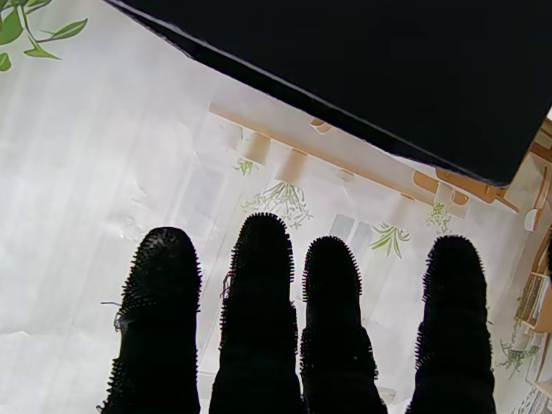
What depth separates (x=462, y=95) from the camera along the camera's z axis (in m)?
0.12

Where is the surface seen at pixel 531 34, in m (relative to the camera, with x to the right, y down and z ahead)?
(0.079, -0.054, 0.113)

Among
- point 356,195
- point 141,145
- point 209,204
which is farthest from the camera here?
point 356,195

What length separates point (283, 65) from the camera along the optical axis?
0.387 ft

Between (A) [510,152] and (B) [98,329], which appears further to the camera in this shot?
(B) [98,329]

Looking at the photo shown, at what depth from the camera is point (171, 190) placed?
0.53 metres

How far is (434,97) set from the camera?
0.385 feet

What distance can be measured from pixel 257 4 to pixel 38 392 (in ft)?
1.99

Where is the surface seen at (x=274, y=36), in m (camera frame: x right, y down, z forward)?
(0.000, -0.049, 0.116)

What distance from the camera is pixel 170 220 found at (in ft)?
1.78

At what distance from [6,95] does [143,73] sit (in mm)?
142

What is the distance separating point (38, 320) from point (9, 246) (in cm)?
9.9

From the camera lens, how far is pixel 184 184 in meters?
0.54

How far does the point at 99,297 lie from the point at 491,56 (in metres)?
0.54

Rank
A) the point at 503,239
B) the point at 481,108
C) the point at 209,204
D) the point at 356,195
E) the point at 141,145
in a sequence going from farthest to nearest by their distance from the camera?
the point at 503,239 > the point at 356,195 > the point at 209,204 > the point at 141,145 > the point at 481,108

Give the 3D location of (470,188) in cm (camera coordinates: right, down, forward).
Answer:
(36.0, -3.4, 69.4)

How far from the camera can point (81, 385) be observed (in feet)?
1.85

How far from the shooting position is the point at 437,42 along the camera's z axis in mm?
113

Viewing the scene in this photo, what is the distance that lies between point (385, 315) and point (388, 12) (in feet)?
2.14

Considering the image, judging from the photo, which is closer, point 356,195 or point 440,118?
point 440,118

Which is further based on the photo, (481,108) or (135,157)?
(135,157)

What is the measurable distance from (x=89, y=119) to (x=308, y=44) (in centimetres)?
44.2

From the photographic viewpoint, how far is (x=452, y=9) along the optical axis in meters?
0.11
